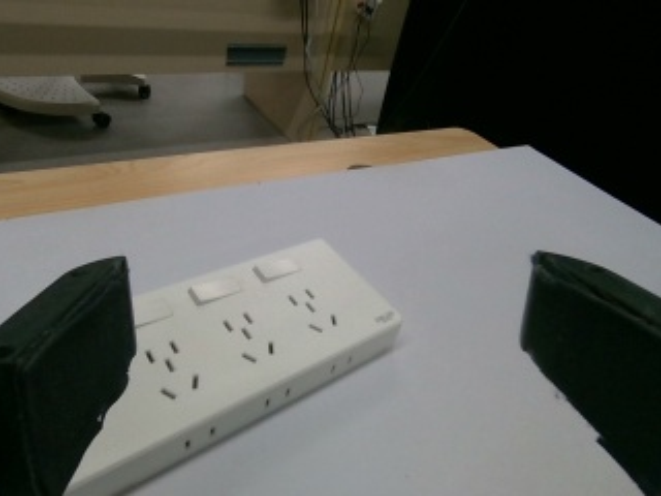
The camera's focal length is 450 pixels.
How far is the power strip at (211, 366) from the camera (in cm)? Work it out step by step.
Actual size ≈ 8.9 cm
Edge pixels: (168, 285), (243, 426)
Apparent size = √((243 - 168)² + (426 - 285)²) = 160 px
Distance = focal length × actual size / apparent size = 450 × 8.9 / 160 = 25.0 cm
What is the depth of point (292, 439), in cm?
22.9
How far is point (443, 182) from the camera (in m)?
0.467
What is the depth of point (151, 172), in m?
0.434
